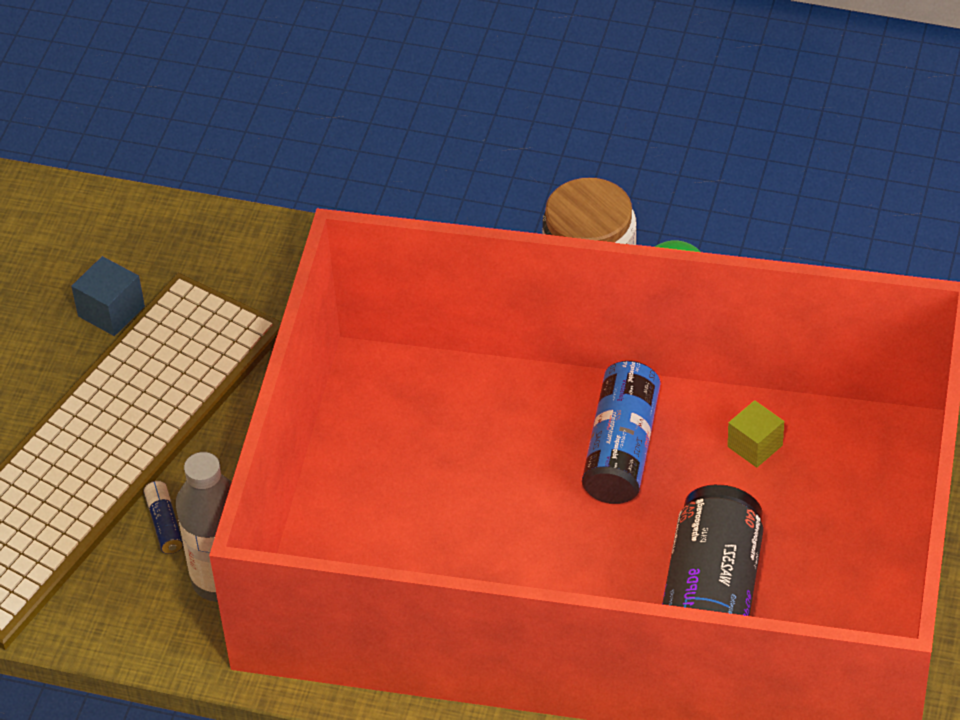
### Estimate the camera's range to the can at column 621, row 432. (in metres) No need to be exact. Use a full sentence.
In camera coordinates, the can at column 621, row 432 has a depth of 2.7 m.

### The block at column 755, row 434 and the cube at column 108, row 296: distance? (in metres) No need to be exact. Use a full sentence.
The cube at column 108, row 296 lies at a distance from the block at column 755, row 434 of about 0.6 m.

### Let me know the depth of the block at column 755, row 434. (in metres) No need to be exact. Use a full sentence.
From where the picture was taken, the block at column 755, row 434 is about 2.7 m away.

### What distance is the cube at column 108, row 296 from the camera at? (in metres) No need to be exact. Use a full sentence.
The distance from the camera to the cube at column 108, row 296 comes out to 2.8 m.

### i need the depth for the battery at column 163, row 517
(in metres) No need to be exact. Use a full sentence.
From the viewpoint of this photo, the battery at column 163, row 517 is 2.7 m away.

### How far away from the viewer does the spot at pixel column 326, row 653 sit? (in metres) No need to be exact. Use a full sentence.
The spot at pixel column 326, row 653 appears at a camera distance of 2.5 m.

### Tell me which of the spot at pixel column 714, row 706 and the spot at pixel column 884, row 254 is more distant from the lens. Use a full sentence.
Of the spot at pixel column 714, row 706 and the spot at pixel column 884, row 254, the one with the larger depth is the spot at pixel column 884, row 254.

